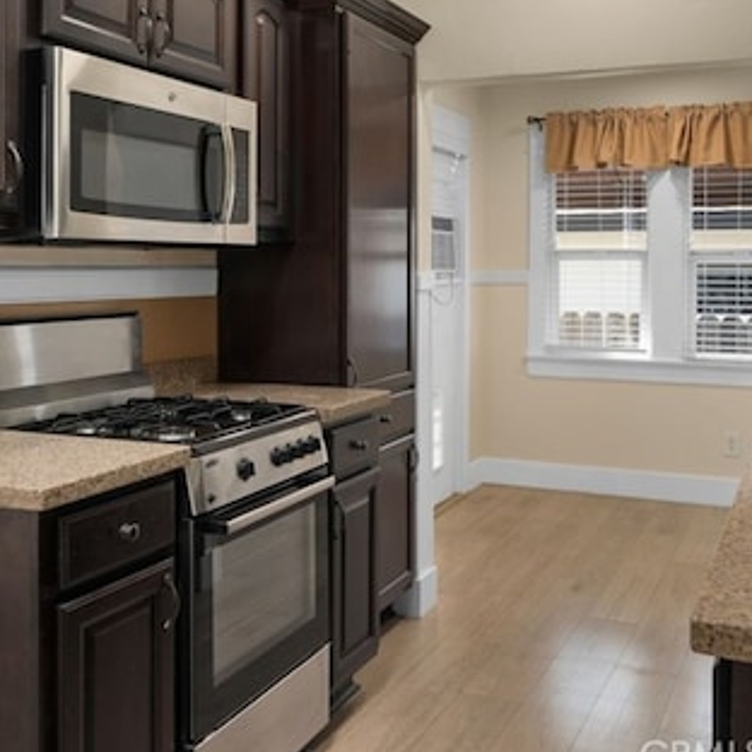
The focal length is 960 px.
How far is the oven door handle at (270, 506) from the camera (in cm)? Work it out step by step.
Edges: (224, 529), (334, 481)
Physical size ~ 29.1 cm
Apparent size = sqrt((334 - 224)**2 + (529 - 481)**2) = 120 px
Depth = focal length * physical size / apparent size = 960 * 29.1 / 120 = 232.8 cm
